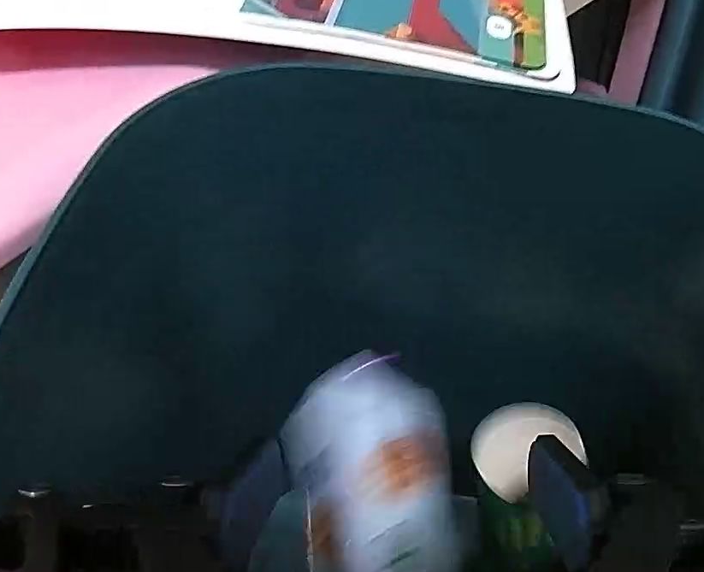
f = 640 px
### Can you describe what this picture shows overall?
A blurry, pale item with an orange patch is near the black gripper parts at the bottom, next to something with a rounded white top. Behind them is a large dark teal surface with rounded corners. Along the top are a pink surface and a white-edged item with a colourful picture on it.

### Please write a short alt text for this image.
A blurred pale item with an orange patch in front of a dark teal surface, seen from a gripper's camera.

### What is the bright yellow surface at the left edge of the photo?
It's pink, not yellow.

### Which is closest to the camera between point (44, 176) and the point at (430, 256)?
point (44, 176)

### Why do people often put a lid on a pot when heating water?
The lid traps heat and steam, so the water boils sooner.

